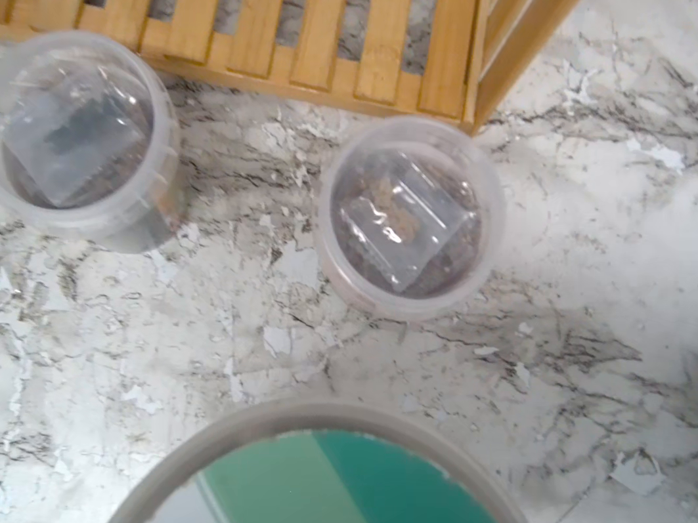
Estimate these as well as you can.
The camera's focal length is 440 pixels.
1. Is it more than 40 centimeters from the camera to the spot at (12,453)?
Nope.
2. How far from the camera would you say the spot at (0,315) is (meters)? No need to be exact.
I'd estimate 0.19 meters.
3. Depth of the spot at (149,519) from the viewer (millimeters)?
Roughly 58 millimeters.
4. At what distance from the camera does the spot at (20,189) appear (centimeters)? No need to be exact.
Close to 15 centimeters.
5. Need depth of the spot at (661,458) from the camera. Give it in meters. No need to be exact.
Approximately 0.23 meters.
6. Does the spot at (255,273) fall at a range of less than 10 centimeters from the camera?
Nope.
